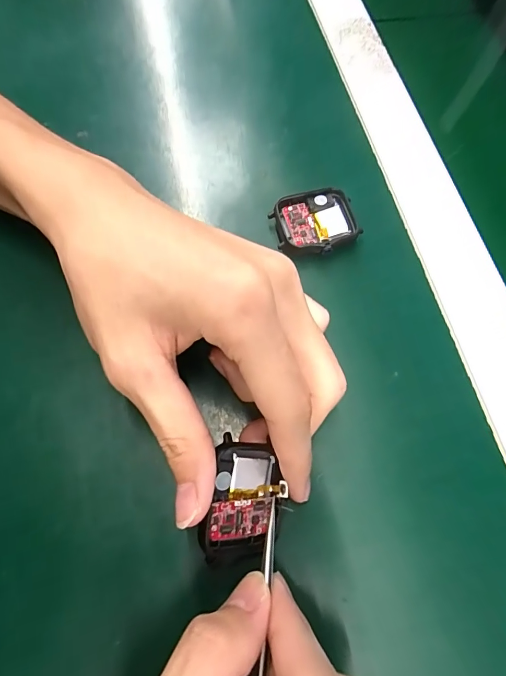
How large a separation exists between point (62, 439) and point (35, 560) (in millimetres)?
51

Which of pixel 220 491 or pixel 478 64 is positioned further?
pixel 478 64

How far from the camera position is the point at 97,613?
15.9 cm

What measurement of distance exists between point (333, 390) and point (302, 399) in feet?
0.073

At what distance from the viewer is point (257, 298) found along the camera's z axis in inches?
5.04

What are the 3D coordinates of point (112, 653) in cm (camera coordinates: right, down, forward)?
(-5.6, 12.6, 15.2)

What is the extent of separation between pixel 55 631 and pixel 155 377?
0.115 meters

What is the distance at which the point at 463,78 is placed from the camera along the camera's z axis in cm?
74.4

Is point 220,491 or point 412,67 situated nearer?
point 220,491

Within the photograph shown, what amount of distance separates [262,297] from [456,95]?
35.30 inches

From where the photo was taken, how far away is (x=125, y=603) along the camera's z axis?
0.528 feet

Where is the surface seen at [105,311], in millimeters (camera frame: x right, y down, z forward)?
(-55, -10, 145)

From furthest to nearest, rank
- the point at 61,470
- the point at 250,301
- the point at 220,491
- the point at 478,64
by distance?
the point at 478,64 → the point at 61,470 → the point at 220,491 → the point at 250,301

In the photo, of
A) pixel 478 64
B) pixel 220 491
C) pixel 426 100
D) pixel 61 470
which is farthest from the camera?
pixel 426 100

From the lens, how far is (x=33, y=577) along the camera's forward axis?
16.4 centimetres

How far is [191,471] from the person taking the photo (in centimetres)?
14.4

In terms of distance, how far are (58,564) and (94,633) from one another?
32mm

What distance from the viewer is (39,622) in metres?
0.158

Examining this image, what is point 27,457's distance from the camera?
0.595ft

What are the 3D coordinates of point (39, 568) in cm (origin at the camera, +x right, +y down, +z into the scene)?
(-9.2, 10.0, 16.6)

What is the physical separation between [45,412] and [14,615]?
0.279 ft

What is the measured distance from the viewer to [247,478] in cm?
16.2
